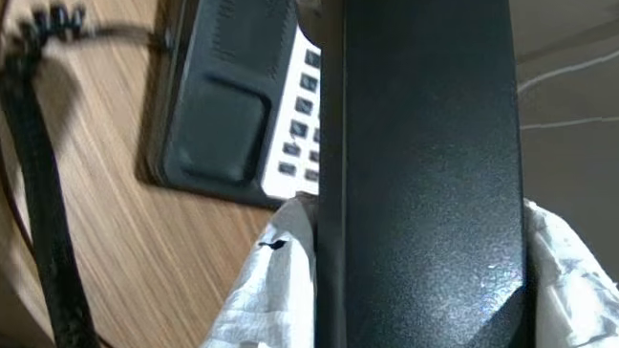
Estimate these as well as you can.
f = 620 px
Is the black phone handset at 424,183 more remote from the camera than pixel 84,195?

No

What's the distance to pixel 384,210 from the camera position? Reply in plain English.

Relative to the camera, pixel 384,210 sits at a depth of 9.8 centimeters.

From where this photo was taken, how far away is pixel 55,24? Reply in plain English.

Along the camera's viewing axis, pixel 55,24 is 34.5 centimeters out.

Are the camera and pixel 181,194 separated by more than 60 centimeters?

No

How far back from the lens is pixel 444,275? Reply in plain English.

Pixel 444,275 sits 9.5 centimeters from the camera.

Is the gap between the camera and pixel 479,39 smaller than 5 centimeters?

No

